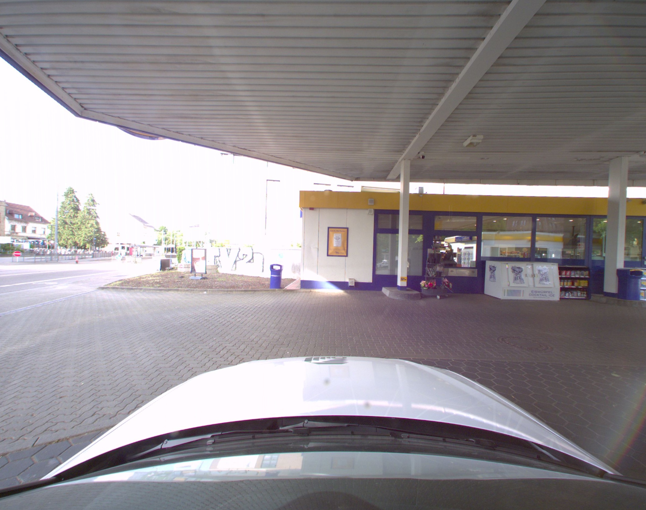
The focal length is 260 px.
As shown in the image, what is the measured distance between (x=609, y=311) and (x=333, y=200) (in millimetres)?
8472

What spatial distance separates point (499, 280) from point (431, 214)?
3036mm

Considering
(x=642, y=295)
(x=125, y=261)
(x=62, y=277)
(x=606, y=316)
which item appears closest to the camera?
(x=606, y=316)

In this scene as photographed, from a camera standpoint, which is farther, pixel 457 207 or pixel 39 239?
pixel 39 239

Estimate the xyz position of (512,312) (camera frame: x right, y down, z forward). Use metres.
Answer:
(4.85, 1.46, 6.59)

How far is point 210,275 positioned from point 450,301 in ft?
43.6

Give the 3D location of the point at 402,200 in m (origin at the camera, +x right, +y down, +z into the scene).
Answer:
(2.60, -1.73, 8.41)

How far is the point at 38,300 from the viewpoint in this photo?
8.66m

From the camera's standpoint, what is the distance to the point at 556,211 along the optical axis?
907 centimetres

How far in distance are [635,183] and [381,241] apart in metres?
10.9

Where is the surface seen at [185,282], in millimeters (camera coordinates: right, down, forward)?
(-6209, 1220, 11609)

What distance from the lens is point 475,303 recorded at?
750 cm

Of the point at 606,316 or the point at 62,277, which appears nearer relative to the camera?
the point at 606,316

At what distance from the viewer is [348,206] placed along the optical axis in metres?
9.25

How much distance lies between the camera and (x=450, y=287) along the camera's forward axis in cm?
814

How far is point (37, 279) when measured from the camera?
14.6 m

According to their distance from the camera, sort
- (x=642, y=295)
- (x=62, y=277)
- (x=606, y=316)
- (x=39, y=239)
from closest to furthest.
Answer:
(x=606, y=316), (x=642, y=295), (x=62, y=277), (x=39, y=239)

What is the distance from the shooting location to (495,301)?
776 cm

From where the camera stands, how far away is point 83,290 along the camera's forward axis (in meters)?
11.1

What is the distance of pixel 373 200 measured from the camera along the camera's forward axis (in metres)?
9.23

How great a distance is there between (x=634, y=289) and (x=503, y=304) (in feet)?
17.9

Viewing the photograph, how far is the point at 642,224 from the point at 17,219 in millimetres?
103082

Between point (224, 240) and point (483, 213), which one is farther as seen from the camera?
point (224, 240)
